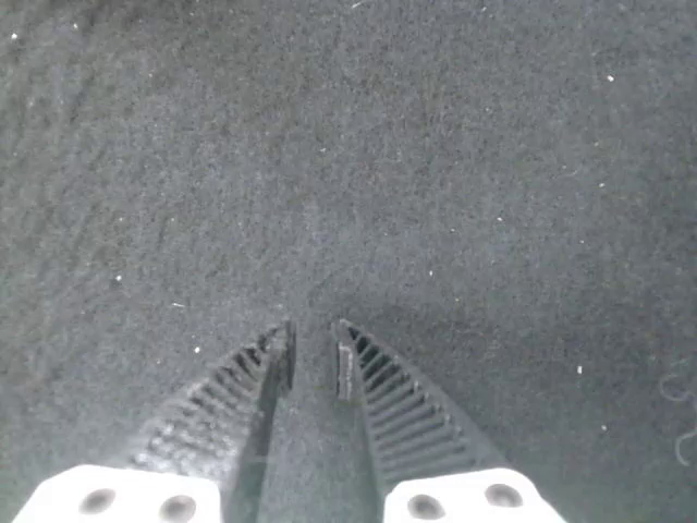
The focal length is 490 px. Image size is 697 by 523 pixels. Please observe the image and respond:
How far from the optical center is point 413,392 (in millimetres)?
103

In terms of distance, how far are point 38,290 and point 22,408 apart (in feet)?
0.127

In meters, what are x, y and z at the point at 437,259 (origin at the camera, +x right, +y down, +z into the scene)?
(0.029, 0.001, 0.150)

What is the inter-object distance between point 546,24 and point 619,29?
0.83 inches

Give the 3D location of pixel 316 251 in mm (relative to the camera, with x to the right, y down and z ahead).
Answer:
(-8, -2, 154)

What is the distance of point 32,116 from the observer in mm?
165

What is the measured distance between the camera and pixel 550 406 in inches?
5.75

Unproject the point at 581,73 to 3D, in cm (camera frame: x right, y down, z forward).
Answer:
(7.1, -5.4, 14.7)

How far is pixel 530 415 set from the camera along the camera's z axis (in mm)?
147

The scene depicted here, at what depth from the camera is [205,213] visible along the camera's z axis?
0.158 m

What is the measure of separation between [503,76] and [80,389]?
165mm

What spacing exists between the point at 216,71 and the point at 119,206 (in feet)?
0.176

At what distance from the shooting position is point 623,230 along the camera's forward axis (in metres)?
0.145

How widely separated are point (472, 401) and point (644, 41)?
0.386 ft

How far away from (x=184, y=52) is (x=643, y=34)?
14.0 centimetres

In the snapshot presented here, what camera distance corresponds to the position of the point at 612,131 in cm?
14.6

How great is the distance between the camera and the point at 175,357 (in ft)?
0.515

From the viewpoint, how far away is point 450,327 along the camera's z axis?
0.489ft
